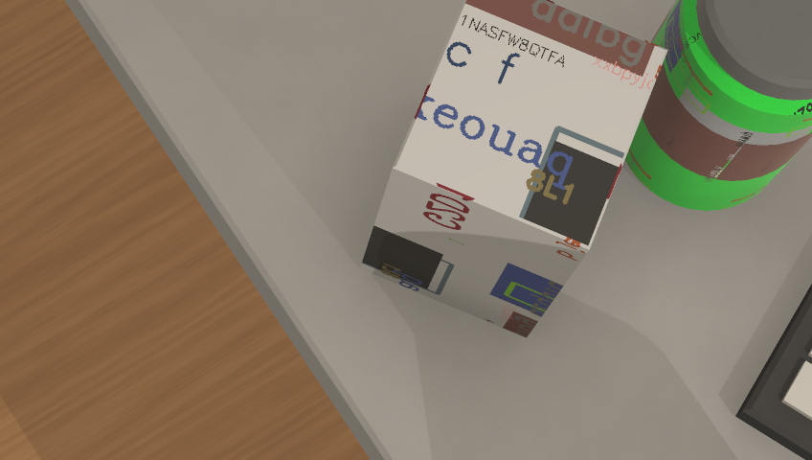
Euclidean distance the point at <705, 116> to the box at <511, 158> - 7.8 centimetres
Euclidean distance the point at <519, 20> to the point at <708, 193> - 12.7 centimetres
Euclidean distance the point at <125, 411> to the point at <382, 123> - 79.3 centimetres
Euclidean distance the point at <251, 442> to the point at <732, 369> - 80.5 centimetres
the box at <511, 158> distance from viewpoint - 64.9 centimetres
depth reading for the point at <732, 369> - 76.7 centimetres
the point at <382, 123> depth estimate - 77.7 centimetres
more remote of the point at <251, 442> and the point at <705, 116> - The point at <251, 442>
